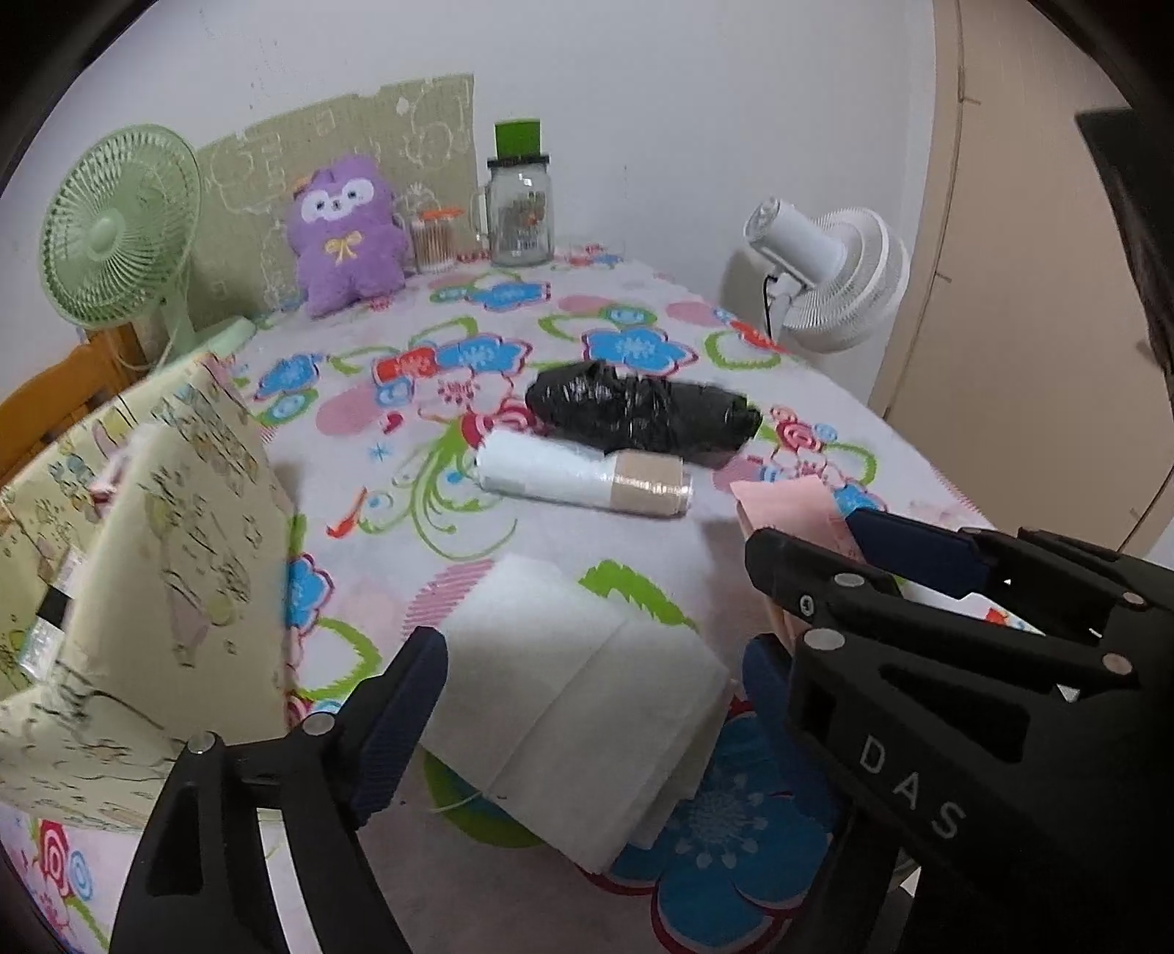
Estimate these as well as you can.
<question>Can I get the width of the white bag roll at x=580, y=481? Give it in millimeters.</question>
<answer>~26 mm</answer>
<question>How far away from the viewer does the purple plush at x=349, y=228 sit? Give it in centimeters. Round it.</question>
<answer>~37 cm</answer>
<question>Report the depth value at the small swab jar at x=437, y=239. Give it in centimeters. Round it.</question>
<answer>~46 cm</answer>
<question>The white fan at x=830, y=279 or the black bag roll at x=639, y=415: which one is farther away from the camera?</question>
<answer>The white fan</answer>
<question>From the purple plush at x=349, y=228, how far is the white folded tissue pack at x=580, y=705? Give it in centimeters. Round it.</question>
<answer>~52 cm</answer>
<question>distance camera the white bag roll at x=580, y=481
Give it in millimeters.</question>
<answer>~189 mm</answer>
